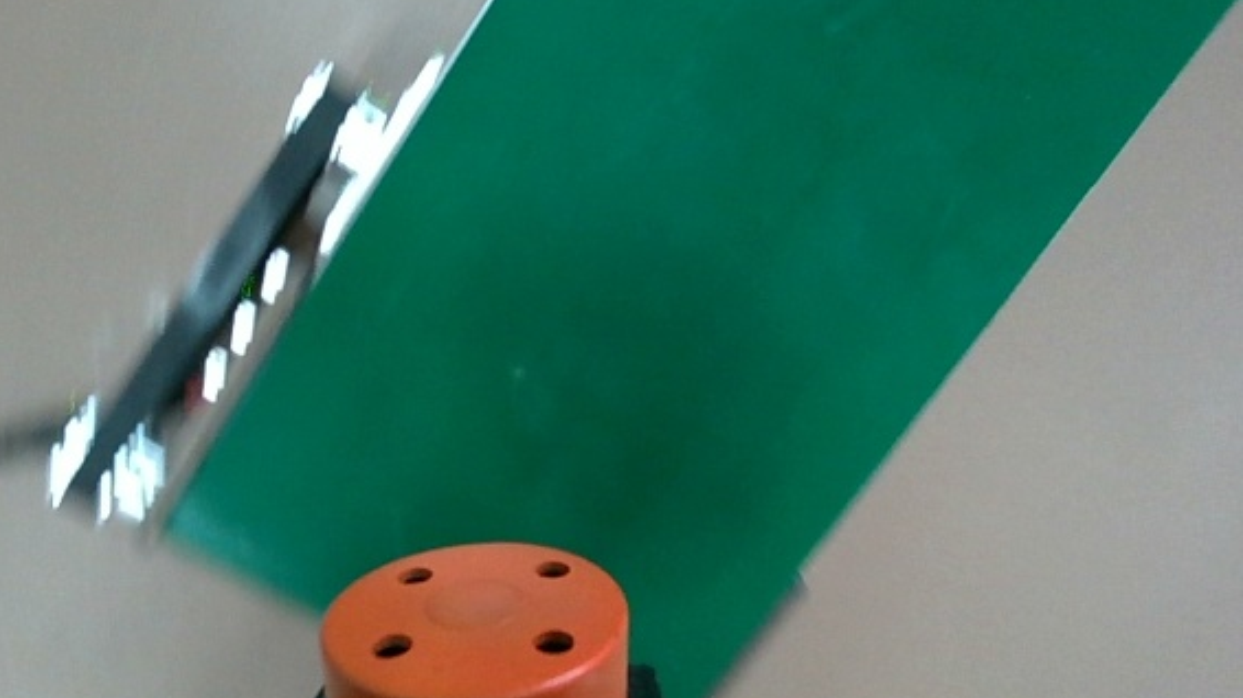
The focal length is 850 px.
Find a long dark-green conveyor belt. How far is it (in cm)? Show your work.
Position in the image: (776, 110)
Endpoints: (479, 25), (945, 376)
Size in the image = sqrt((945 - 479)^2 + (376 - 25)^2) = 583 px
Physical size: about 14.3 cm
Depth = focal length * physical size / size in the image = 850 * 14.3 / 583 = 20.8 cm
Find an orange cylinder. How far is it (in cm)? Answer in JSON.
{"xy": [475, 655], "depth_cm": 12.0}
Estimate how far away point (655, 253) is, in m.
0.20
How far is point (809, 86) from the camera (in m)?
0.20
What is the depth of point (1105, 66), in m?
0.20
